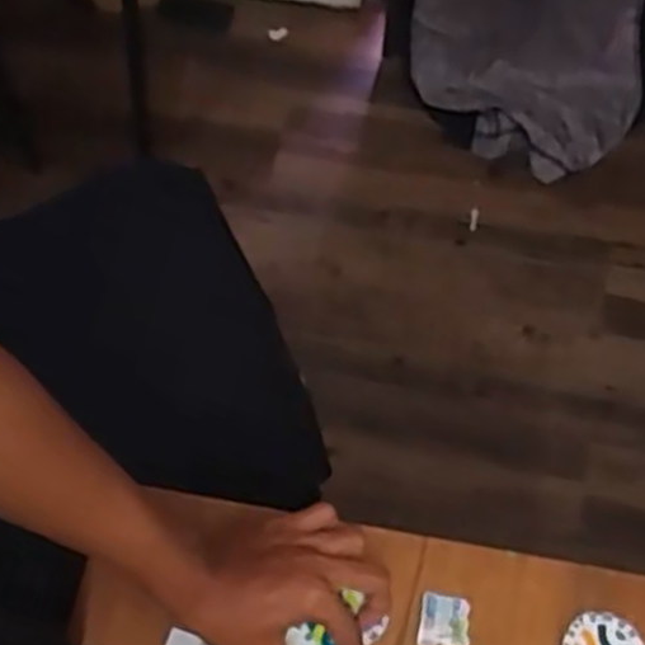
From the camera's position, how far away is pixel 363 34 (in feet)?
6.575

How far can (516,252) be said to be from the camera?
70.08 inches

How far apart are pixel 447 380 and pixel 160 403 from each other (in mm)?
736

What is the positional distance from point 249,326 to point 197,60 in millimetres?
1035

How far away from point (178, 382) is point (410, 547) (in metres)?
0.397

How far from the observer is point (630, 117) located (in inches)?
74.52

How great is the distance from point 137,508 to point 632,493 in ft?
3.934

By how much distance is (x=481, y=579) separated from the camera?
713 millimetres

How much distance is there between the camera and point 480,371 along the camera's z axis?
5.491ft

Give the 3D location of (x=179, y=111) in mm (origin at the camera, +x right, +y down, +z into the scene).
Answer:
(-271, -399, 1864)

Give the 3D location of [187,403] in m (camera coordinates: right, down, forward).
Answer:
(-0.144, 0.086, 1.033)

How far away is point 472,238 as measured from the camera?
1.784m

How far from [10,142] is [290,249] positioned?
0.524m

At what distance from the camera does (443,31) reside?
71.78 inches

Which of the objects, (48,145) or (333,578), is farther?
(48,145)

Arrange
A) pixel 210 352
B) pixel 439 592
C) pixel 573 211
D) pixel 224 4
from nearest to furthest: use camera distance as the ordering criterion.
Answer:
pixel 439 592, pixel 210 352, pixel 573 211, pixel 224 4

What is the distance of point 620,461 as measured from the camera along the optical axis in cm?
161.5

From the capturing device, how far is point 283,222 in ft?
5.875

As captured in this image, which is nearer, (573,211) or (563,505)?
(563,505)

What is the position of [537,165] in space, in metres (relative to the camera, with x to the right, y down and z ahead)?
(0.401, -0.292, 1.858)

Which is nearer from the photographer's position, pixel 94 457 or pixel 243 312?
pixel 94 457

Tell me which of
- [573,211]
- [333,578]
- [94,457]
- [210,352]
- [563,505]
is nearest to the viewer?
[94,457]

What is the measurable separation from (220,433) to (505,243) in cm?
91.7
